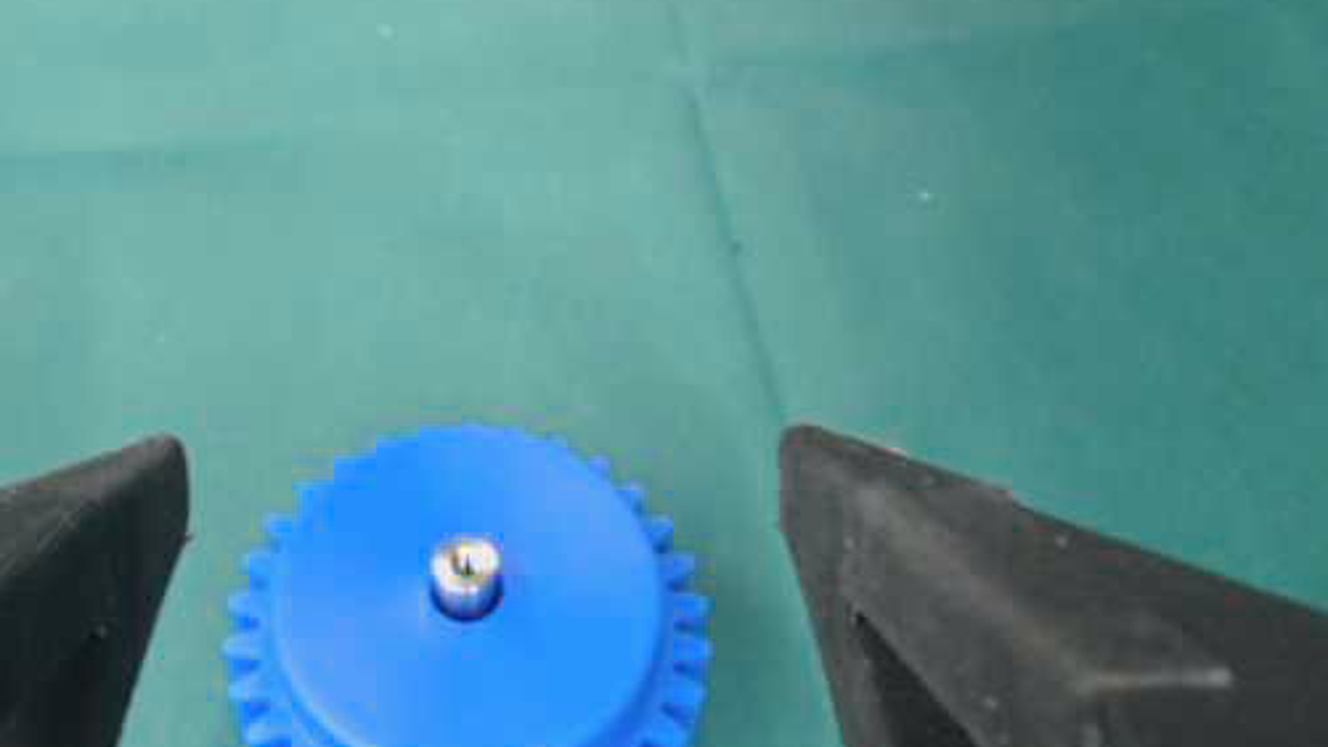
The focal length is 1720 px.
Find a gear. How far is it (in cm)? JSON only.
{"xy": [465, 668], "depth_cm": 28.4}
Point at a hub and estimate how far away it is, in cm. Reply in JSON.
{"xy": [465, 576], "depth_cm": 29.0}
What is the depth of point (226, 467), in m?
0.364
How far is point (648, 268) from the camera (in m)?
0.392
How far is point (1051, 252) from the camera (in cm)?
39.1
